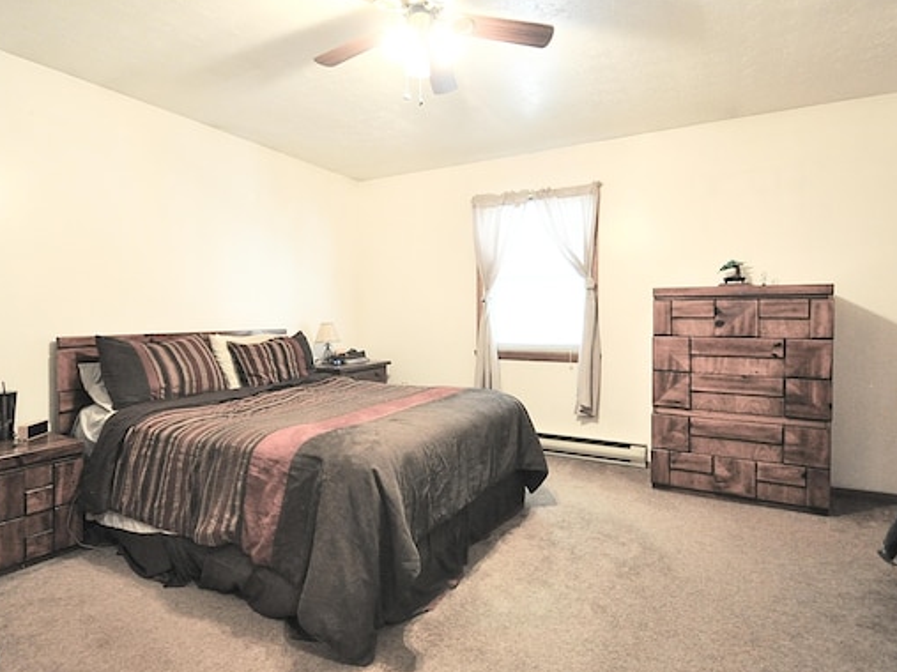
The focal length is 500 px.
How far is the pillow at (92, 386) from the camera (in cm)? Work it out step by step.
Edge pixels: (87, 361), (103, 409)
True size ~ 28.8 cm
Size in pixels = sqrt((103 - 87)**2 + (409 - 361)**2) = 51 px
Distance from the camera = focal length * true size / size in pixels = 500 * 28.8 / 51 = 282.4 cm
